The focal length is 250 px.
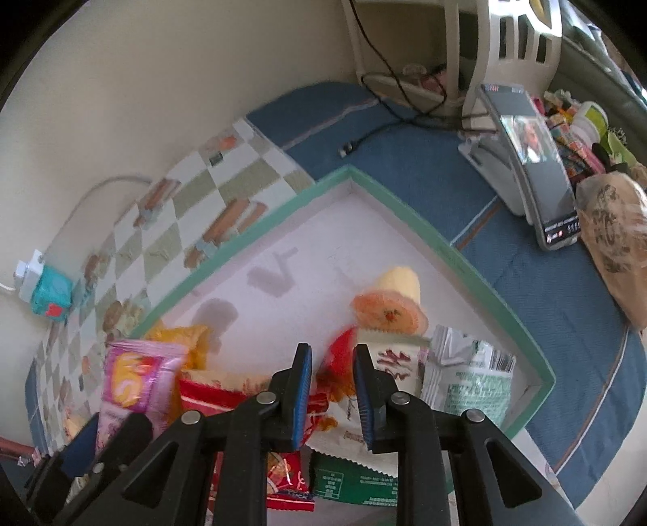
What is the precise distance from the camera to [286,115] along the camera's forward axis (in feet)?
1.009

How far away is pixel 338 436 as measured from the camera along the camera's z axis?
11.4 centimetres

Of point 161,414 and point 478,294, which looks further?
point 478,294

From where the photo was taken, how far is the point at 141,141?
0.263 metres

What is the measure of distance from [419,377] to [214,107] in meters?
0.456

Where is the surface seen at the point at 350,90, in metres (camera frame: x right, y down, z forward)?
(0.037, -0.316, 0.312)

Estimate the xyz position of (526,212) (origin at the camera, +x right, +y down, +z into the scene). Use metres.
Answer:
(0.171, -0.063, 0.157)

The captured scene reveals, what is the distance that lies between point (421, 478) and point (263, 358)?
15.0 cm

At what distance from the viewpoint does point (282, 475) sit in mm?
102

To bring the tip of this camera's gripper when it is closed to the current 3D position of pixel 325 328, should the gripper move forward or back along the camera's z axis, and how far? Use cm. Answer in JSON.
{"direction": "forward", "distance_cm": 4.6}

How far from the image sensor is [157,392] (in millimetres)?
103

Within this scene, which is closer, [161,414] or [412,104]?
[161,414]

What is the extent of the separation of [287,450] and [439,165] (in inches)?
10.42

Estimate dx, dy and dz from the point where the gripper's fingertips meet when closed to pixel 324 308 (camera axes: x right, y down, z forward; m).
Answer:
(-0.004, -0.020, 0.052)

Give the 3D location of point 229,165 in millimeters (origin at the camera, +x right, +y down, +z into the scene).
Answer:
(-129, -157, 280)

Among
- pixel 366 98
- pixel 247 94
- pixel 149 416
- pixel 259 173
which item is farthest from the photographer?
pixel 247 94

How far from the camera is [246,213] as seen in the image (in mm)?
236

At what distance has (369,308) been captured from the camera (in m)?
0.147

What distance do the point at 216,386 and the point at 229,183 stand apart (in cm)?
24.4

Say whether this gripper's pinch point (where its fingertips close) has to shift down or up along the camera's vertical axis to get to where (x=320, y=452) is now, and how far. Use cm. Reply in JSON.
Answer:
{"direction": "down", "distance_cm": 5.2}

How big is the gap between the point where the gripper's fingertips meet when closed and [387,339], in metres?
0.038

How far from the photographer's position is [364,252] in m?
0.192

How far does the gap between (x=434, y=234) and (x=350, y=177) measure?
0.298 ft

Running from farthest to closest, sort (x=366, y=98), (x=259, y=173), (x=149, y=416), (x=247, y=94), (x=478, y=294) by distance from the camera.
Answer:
(x=247, y=94) > (x=366, y=98) > (x=259, y=173) > (x=478, y=294) > (x=149, y=416)

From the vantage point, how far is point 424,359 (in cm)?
13.3

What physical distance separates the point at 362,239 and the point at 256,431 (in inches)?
6.49

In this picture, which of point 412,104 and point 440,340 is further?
point 412,104
